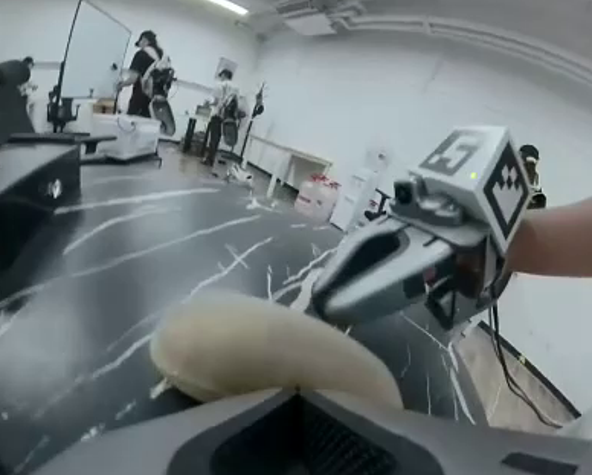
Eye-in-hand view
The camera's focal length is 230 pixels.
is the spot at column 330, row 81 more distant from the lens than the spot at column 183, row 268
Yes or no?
Yes
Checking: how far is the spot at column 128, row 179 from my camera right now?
40.6 cm
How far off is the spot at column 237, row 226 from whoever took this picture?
37.5 cm
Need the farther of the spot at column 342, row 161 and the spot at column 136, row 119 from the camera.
The spot at column 342, row 161
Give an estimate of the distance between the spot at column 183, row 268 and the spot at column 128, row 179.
31.5 cm
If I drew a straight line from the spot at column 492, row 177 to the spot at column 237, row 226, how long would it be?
33.6 cm
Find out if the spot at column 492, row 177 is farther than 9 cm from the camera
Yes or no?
Yes
